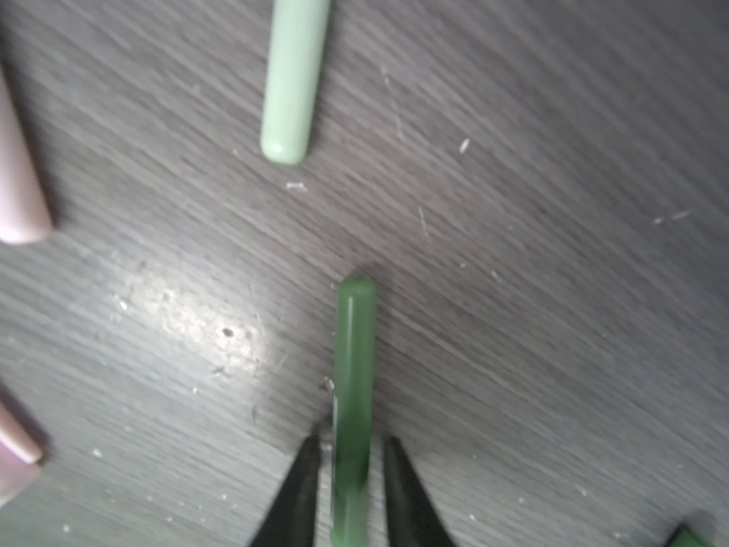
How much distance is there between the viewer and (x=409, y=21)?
0.069 m

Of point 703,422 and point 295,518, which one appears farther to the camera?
point 703,422

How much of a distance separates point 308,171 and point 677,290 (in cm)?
10.6

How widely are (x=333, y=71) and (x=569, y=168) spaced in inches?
2.46

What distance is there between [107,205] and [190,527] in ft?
0.332

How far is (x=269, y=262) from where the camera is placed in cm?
8.1

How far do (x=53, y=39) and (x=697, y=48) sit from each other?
14.6cm

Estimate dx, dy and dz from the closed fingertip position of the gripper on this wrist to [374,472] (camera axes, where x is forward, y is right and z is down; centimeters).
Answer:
(0.6, 0.8, 1.0)

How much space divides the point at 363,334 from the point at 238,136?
0.180 feet

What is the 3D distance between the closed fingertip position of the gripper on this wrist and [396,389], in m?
0.023

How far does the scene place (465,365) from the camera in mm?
92

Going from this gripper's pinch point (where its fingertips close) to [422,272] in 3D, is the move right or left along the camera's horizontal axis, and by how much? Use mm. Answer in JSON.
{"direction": "right", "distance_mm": 20}

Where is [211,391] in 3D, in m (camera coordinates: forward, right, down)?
(0.089, -0.046, 0.033)

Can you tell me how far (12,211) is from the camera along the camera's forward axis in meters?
0.068

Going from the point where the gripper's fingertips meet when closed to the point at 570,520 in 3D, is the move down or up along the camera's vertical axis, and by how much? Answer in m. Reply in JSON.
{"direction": "down", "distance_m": 0.029}

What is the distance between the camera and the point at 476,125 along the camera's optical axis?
75 millimetres

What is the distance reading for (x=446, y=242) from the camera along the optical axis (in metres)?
0.082

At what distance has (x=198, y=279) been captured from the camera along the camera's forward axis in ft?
0.266

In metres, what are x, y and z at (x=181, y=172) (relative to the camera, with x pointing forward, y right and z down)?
(0.074, -0.045, -0.023)

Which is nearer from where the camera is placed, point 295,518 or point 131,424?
point 295,518

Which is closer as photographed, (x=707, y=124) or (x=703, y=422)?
(x=707, y=124)

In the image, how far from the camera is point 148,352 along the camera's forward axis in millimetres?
85

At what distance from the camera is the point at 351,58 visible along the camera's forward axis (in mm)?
70

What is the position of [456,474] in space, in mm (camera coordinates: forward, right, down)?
(101, 30, 62)

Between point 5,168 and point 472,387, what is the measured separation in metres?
0.129
